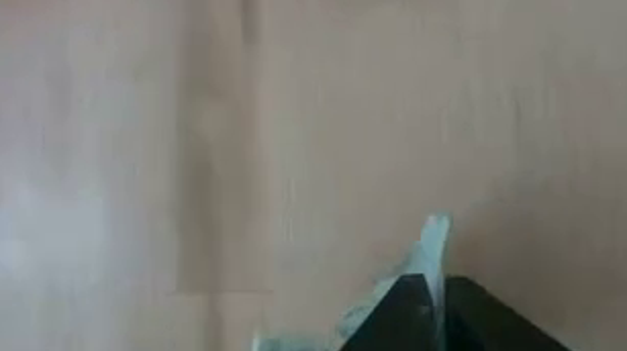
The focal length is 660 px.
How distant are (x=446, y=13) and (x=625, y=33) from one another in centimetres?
3.2

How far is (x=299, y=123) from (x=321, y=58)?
0.014 metres

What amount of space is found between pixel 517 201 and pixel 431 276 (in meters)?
0.021

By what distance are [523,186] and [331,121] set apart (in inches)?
1.56

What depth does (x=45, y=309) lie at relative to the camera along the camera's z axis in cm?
16.4

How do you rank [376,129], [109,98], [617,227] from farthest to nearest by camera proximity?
[109,98]
[376,129]
[617,227]

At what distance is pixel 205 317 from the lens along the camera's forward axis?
0.142 meters

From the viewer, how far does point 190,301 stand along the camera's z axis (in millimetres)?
144

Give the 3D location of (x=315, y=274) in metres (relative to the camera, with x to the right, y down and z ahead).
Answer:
(0.001, 0.019, 0.131)

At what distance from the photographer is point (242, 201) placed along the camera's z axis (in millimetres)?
140

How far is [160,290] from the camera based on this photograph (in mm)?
148

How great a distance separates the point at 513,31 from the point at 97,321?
112 mm

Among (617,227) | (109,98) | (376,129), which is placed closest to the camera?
(617,227)

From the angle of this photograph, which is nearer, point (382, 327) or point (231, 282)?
point (382, 327)

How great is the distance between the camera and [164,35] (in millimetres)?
152

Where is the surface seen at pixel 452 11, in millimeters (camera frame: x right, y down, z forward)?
(26, -30, 120)

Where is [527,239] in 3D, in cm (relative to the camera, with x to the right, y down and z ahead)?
(3.7, 1.1, 11.1)

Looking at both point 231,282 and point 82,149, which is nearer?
point 231,282

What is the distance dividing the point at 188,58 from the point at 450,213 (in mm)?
68

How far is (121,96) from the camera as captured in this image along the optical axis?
157 mm

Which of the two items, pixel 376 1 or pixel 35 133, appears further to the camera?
pixel 35 133

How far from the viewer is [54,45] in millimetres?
168

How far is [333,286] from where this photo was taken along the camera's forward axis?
0.421 feet
